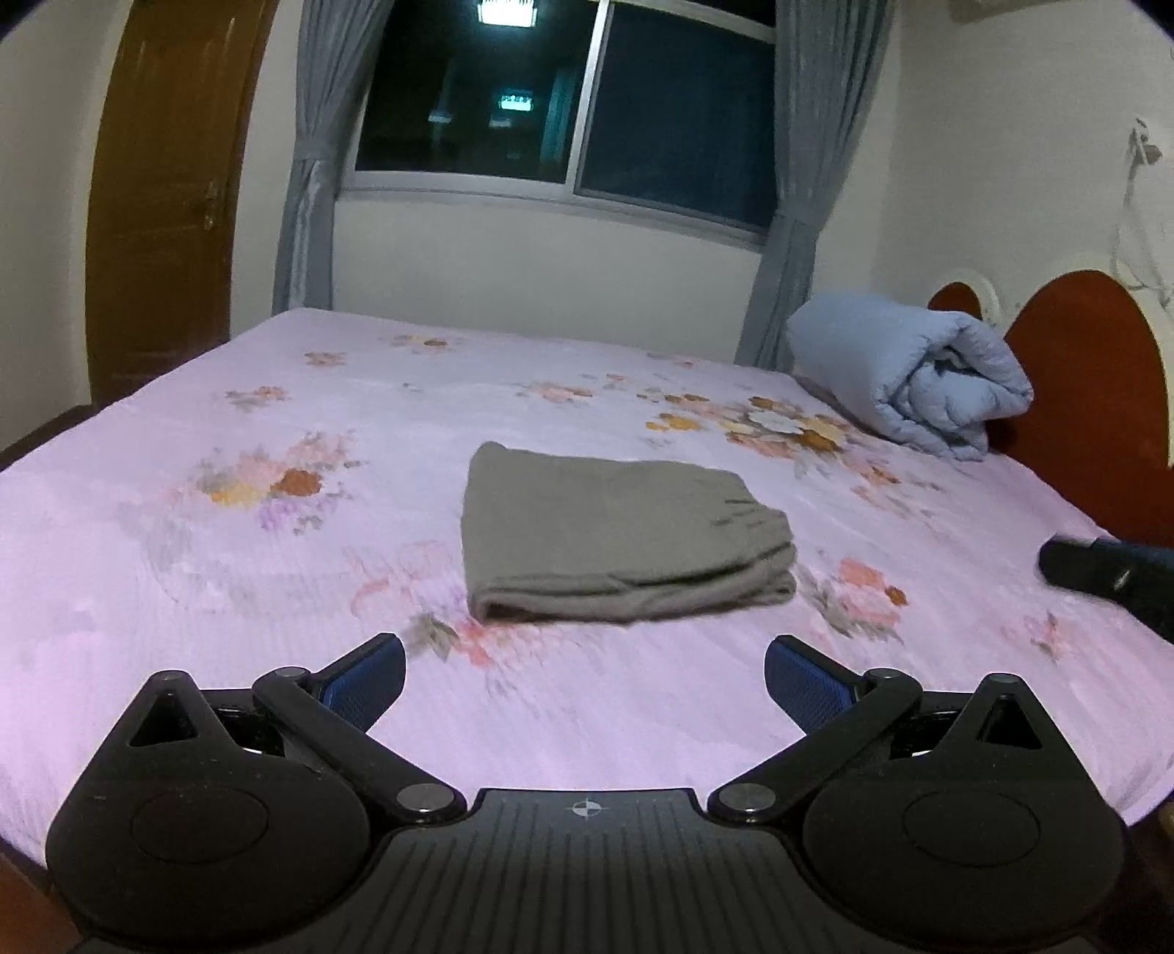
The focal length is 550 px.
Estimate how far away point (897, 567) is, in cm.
56.5
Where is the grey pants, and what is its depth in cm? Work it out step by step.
Pixel: (624, 543)
Opposite edges: (461, 532), (792, 534)
Span in pixels = √((792 − 461)² + (534 − 532)²) = 331 px
Actual span ≈ 29.0 cm
Distance = focal length × actual span ÷ span in pixels = 550 × 29.0 ÷ 331 = 48.2 cm
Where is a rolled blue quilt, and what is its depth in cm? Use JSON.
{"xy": [910, 374], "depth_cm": 100.5}
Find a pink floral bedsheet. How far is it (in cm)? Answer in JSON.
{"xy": [219, 573], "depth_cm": 37.3}
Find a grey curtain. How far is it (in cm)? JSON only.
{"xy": [312, 153], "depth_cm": 134.8}
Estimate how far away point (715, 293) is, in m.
1.89
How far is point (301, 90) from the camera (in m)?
1.23
